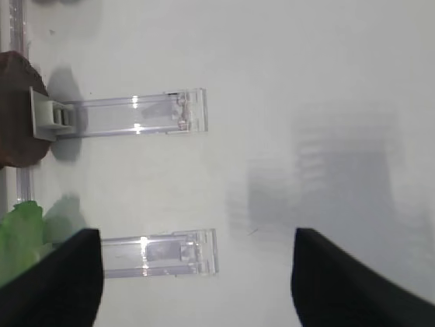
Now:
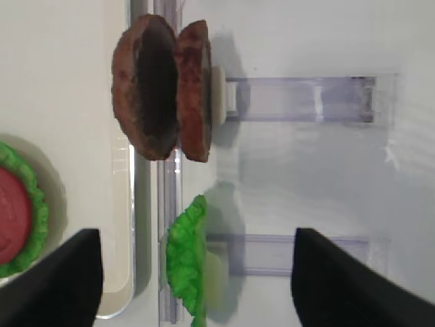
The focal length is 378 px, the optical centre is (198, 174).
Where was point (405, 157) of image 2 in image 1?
[219, 158]
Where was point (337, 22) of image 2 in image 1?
[151, 50]
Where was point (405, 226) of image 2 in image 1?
[228, 219]
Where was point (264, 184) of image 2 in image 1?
[105, 192]
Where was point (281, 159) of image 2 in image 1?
[118, 168]
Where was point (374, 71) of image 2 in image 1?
[187, 87]
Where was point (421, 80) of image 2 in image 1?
[224, 92]
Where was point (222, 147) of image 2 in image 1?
[67, 161]
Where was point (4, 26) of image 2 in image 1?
out of view
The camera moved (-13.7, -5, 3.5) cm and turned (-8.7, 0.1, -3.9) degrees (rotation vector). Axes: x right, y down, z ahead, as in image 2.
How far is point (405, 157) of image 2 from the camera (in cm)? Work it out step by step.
Match in image 1: (219, 158)
Lens distortion: small
With the camera's turn undone = (219, 158) rotated by (8.7, -0.1, 3.9) degrees = (222, 101)
Disparity in x = 222 - 405 = -183 px
Pixels from centre = 222 - 198 = 24 px
Depth = (focal length · move right - pixels from centre · move ahead) / disparity = (378 · (-13.7) - 24 · 3.5) / (-183) = (-5178.6 - 84) / (-183) = -5262.6 / (-183) = 28.8 cm
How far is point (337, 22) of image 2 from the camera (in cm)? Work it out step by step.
Match in image 1: (151, 50)
Lens distortion: small
With the camera's turn undone = (151, 50) rotated by (8.7, -0.1, 3.9) degrees = (158, -21)
Disparity in x = 158 - 337 = -179 px
Pixels from centre = 158 - 198 = -40 px
Depth = (focal length · move right - pixels from centre · move ahead) / disparity = (378 · (-13.7) - (-40) · 3.5) / (-179) = (-5178.6 - (-140)) / (-179) = -5038.6 / (-179) = 28.1 cm
